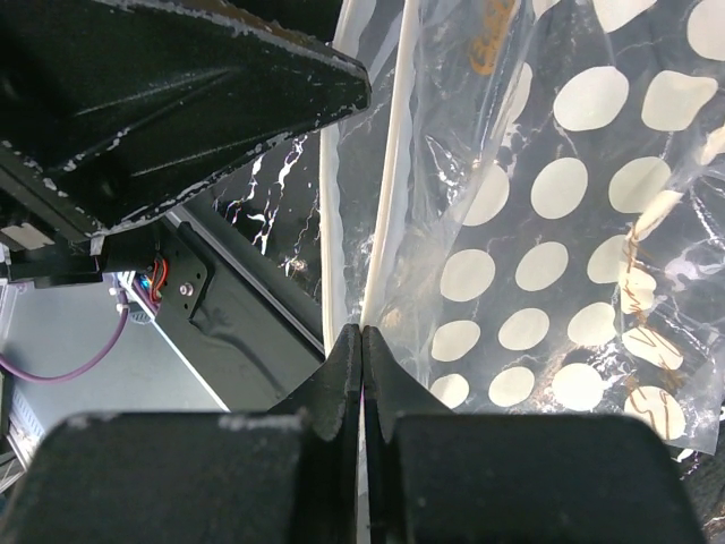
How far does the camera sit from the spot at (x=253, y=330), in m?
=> 0.426 metres.
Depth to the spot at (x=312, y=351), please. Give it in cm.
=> 39.4 centimetres.
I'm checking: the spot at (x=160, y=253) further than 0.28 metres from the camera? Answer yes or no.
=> Yes.
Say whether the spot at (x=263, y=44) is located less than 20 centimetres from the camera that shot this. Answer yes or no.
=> Yes.
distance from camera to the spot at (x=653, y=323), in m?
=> 0.251 metres.
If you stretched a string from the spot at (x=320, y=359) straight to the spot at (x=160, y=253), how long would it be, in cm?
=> 22.1 centimetres.
